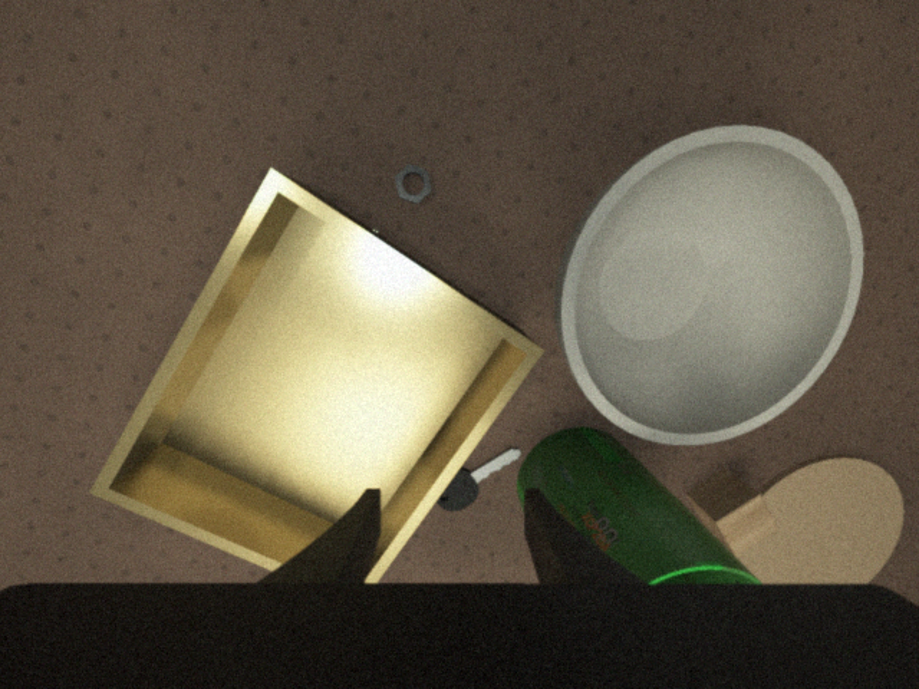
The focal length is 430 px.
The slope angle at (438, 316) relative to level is 0°.
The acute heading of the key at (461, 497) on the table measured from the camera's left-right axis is 31°.
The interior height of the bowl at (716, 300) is 41 mm.
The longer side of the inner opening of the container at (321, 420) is 120 mm.
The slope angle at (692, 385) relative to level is 52°.
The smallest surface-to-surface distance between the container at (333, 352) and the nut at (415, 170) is 16 mm.
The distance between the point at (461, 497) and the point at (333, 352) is 93 mm.
